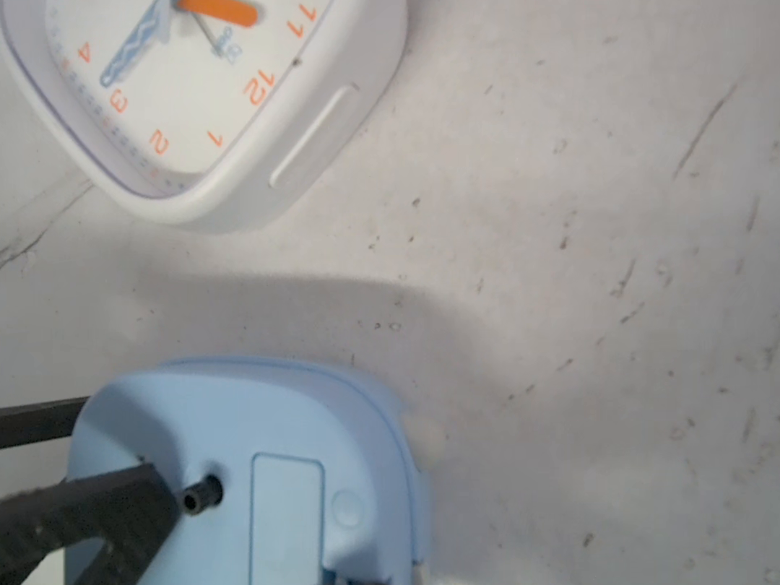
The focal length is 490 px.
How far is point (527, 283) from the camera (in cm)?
11.9
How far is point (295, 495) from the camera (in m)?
0.10
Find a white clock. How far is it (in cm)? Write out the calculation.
Pixel: (201, 37)
Endpoints: (12, 71), (393, 71)
Apparent span = 393 - 12 = 381 px
True span: about 9.7 cm
Depth = focal length * true span / apparent span = 490 * 9.7 / 381 = 12.5 cm
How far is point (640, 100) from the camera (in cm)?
10.9
